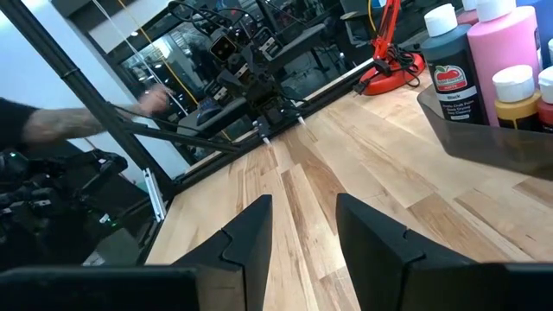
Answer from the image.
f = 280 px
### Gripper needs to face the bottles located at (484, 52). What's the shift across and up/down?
180 mm right, 55 mm up

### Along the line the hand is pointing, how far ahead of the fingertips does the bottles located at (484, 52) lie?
184 mm

